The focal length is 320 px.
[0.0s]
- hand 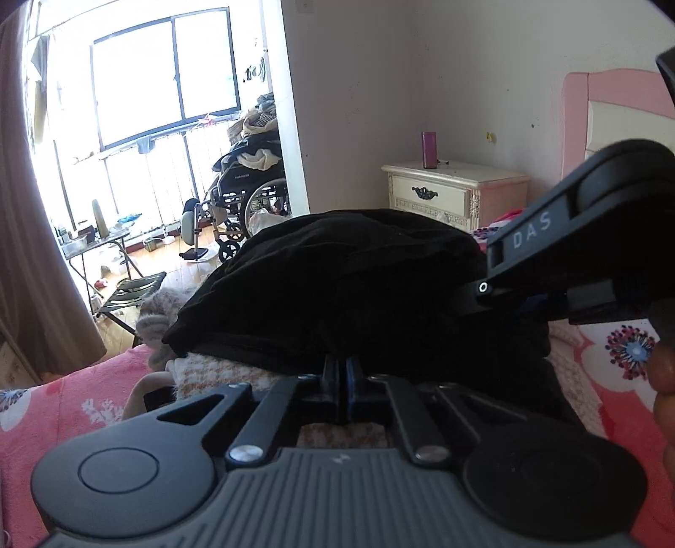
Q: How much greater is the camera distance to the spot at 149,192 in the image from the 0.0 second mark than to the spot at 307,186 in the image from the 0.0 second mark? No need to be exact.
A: 1.1 m
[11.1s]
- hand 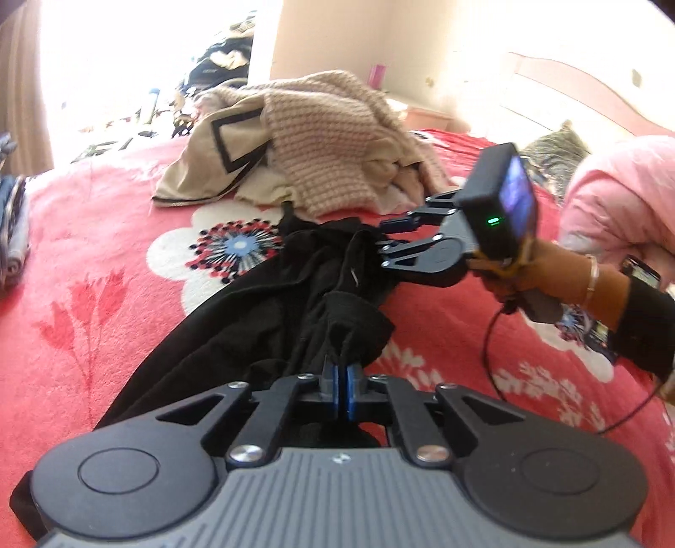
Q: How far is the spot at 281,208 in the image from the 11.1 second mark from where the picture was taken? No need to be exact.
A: 0.4 m
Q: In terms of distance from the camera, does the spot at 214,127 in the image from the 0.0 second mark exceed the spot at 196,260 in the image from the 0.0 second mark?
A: yes
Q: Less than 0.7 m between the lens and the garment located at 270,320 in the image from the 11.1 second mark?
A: yes
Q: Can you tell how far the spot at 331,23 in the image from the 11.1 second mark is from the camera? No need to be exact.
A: 1.4 m
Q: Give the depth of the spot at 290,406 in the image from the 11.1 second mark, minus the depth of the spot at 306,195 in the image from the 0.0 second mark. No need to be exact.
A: -1.4 m
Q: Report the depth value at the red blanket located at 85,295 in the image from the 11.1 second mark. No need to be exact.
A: 0.3 m
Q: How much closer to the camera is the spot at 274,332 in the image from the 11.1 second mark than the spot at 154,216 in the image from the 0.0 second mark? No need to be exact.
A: 2.4 m
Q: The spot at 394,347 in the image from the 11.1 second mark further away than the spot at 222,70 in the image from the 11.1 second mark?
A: no
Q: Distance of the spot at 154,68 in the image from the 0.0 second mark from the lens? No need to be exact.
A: 2.0 m
